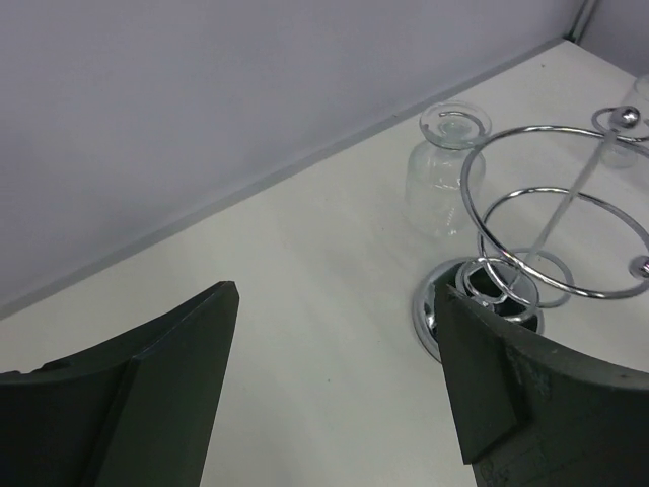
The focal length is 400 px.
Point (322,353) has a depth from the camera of 46.2cm.
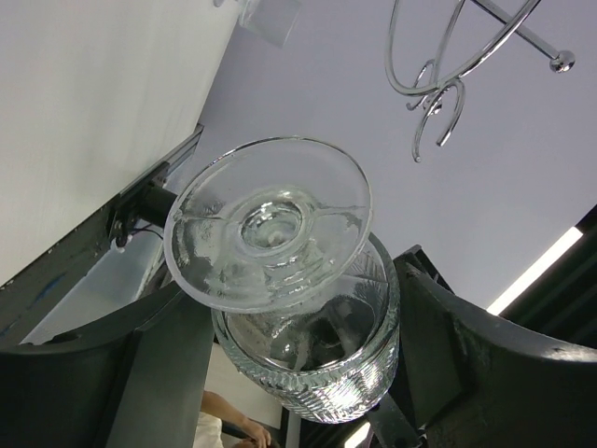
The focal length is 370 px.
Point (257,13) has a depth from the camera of 50.3cm.
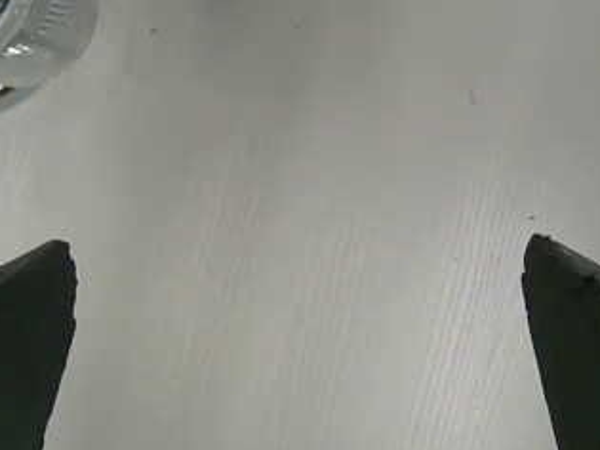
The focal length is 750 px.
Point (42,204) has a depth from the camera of 44.9cm.
